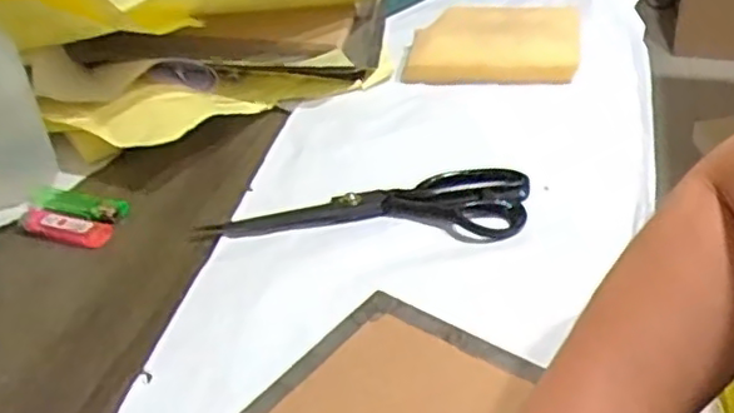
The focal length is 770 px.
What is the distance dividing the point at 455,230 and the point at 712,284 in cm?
22.8

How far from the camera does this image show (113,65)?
0.774m

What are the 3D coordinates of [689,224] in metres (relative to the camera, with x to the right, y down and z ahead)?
(0.157, 0.009, 0.377)

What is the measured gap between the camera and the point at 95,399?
473 millimetres

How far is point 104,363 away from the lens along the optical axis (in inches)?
19.37

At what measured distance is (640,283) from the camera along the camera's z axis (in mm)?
371

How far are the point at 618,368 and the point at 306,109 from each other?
448 mm

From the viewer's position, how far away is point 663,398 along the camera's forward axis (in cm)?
33.7

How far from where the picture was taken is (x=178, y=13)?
678 millimetres

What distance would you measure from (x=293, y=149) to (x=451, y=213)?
6.61 inches

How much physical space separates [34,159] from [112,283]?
189 millimetres

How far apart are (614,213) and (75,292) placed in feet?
1.616

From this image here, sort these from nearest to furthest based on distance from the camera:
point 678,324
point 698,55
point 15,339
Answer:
point 678,324, point 15,339, point 698,55

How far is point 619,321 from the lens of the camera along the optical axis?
1.187ft

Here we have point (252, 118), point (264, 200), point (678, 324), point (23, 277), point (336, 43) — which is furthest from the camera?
point (336, 43)

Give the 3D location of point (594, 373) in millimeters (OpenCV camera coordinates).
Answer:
(103, 76, 349)

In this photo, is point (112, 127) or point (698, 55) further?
point (698, 55)

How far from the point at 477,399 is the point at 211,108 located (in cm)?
37.1

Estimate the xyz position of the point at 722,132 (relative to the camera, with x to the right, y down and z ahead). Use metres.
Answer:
(0.786, -0.165, 1.712)

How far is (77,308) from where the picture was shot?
0.529 meters

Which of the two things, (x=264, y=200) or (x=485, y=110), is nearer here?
(x=264, y=200)

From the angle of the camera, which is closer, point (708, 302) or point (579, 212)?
point (708, 302)

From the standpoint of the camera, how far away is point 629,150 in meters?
0.745
